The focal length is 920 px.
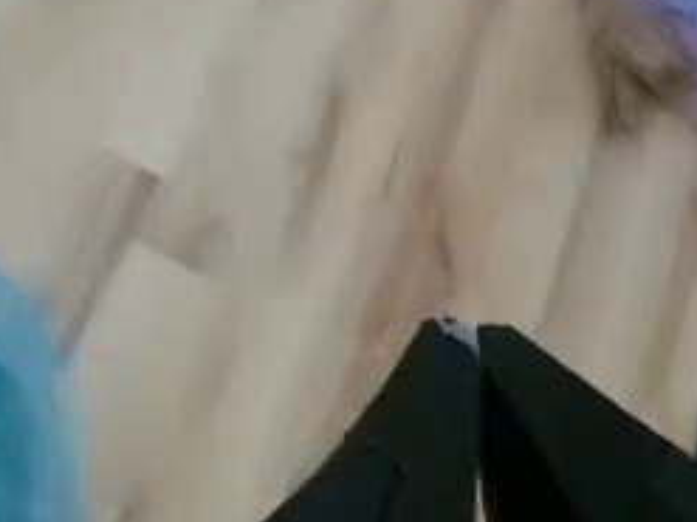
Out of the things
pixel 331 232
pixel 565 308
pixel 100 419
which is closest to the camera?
pixel 100 419

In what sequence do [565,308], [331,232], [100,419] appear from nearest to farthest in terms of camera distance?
1. [100,419]
2. [331,232]
3. [565,308]

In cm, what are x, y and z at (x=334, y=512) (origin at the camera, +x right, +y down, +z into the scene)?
(-0.1, 1.7, 6.3)

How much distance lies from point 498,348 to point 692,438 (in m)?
0.520

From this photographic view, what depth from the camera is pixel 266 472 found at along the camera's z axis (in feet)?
1.406

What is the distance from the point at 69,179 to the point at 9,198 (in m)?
0.026

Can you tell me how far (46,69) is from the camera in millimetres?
396

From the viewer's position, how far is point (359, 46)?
474 mm

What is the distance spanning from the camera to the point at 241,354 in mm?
427

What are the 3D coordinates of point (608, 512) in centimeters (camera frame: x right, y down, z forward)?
(1.8, 1.7, 6.2)

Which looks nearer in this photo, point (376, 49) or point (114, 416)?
point (114, 416)

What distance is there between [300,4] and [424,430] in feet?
1.350

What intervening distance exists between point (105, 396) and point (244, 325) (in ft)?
0.226

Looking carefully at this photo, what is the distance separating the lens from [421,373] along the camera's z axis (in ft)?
0.288

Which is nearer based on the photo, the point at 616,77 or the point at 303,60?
the point at 303,60

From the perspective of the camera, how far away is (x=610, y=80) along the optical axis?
55.5 centimetres

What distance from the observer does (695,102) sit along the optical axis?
57.5 cm

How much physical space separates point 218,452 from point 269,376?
41 millimetres

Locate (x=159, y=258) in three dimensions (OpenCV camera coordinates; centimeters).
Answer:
(-8.4, -0.2, 41.3)

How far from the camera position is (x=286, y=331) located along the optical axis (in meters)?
0.440

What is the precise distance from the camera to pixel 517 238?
51.2cm

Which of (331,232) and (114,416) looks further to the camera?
(331,232)
